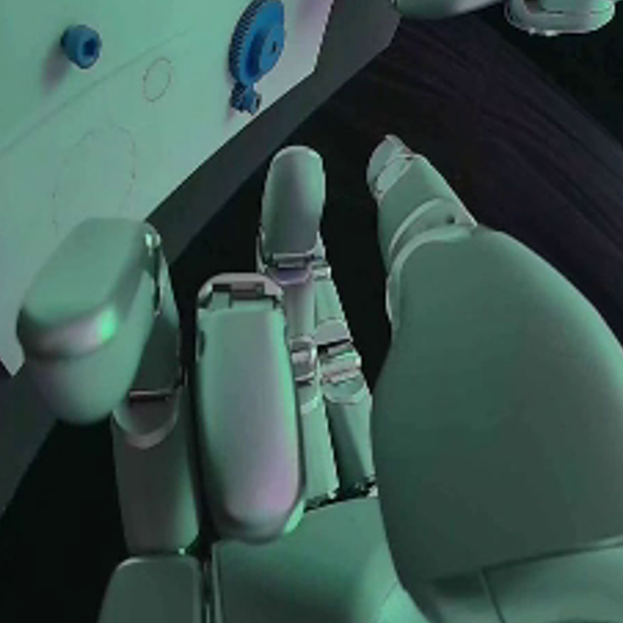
Between point 596,216 and point 172,70, the one closer to the camera is point 172,70.
Of the pair point 249,136 and point 307,12, the one farther out is point 249,136.
The straight-line distance between point 307,12 and point 486,42 is 7.6 feet.
Looking at point 453,56 and point 486,42, what sits nearer the lens is point 453,56.
The depth at point 610,89 is 6.3 feet.
Measured in 3D, the distance from point 596,216 to point 249,136 is 5.6 feet.
